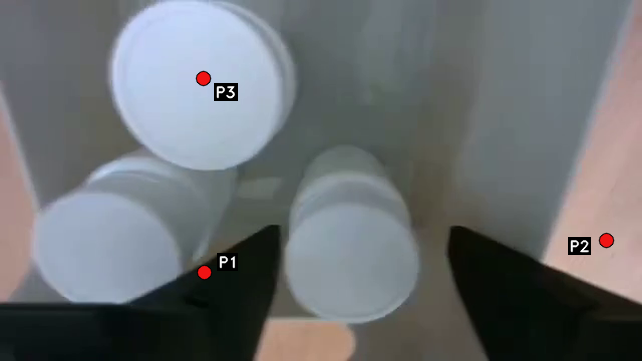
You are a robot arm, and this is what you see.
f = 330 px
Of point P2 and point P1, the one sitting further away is point P2.
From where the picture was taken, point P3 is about 7 centimetres away.
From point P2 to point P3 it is 22 centimetres.
